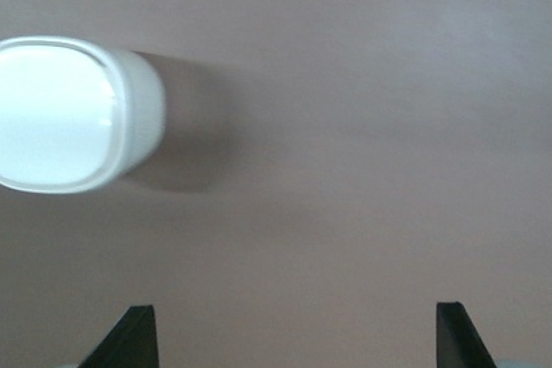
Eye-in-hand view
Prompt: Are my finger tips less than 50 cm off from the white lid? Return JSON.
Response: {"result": true}

